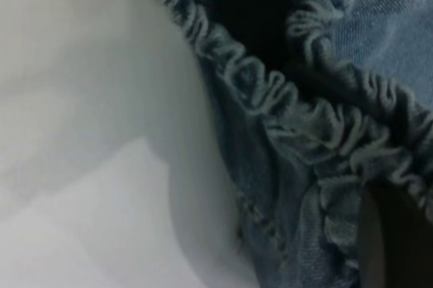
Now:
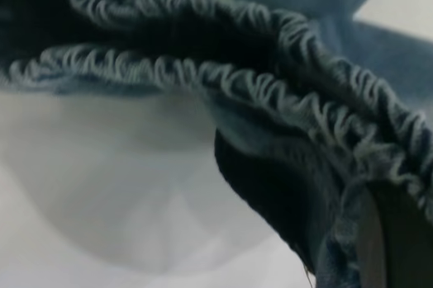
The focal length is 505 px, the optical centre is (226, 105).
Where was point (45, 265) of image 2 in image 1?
out of view
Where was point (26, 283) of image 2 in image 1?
out of view
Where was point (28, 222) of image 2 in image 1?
out of view
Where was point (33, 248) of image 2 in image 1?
out of view
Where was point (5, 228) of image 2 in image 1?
out of view
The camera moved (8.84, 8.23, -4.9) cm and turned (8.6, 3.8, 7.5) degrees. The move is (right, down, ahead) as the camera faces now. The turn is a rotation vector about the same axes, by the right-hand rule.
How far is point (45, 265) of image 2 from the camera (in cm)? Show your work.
In image 1: out of view, so can't triangulate
Depth by eye ≈ 29.9 cm
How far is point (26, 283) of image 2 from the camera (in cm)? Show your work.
In image 1: out of view, so can't triangulate
Depth by eye ≈ 28.9 cm
